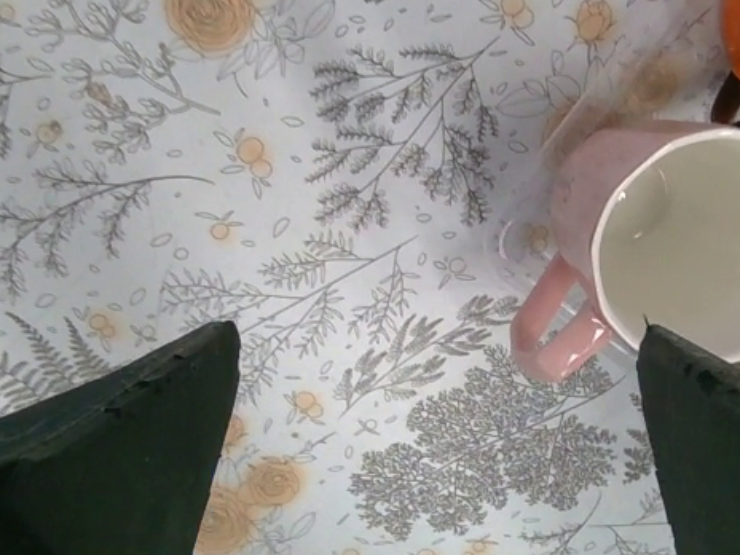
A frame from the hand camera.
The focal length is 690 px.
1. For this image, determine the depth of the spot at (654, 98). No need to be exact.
about 12 inches
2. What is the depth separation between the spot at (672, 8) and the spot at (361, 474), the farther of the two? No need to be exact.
about 3 inches
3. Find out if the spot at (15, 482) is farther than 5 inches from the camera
no
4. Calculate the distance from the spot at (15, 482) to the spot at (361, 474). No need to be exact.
about 12 inches
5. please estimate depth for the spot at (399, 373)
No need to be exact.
about 14 inches
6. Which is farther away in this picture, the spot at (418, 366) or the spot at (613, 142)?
the spot at (418, 366)
